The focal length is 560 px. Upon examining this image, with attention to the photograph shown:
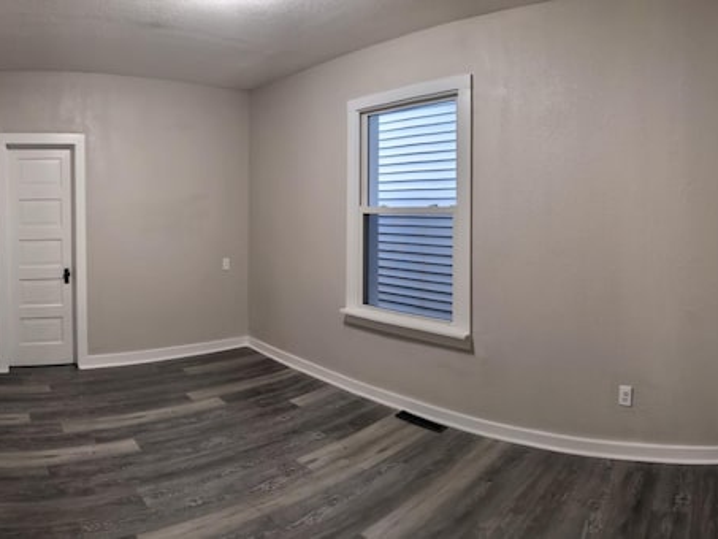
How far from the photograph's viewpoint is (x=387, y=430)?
11.3ft

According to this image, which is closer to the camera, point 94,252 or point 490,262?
point 490,262

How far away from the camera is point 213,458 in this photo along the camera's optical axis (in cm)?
305

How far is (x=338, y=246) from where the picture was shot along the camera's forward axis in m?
4.33

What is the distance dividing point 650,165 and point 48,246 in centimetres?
464

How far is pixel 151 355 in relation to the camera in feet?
16.8

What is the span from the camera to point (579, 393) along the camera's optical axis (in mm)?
3006

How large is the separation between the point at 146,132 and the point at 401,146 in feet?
8.07

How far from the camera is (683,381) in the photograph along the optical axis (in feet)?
9.10

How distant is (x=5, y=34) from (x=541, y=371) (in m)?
3.94

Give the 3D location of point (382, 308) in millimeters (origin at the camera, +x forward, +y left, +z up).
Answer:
(4126, -177, -284)

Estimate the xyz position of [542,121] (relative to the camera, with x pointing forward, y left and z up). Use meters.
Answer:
(3.06, -1.01, 0.81)

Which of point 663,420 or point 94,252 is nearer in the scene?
point 663,420

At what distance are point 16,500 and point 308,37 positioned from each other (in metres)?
3.09

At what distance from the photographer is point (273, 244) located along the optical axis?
16.9 ft

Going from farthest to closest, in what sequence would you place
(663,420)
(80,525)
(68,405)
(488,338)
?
(68,405)
(488,338)
(663,420)
(80,525)

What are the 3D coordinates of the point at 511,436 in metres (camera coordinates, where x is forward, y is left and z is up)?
(3.22, -0.88, -0.96)

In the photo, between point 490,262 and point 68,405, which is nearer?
point 490,262

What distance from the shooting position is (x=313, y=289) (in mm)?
4629

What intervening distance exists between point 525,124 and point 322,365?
2.44 meters

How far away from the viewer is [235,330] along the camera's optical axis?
5586mm

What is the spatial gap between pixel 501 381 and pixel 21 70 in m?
4.46

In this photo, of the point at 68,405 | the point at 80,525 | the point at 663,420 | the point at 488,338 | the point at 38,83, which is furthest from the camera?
the point at 38,83
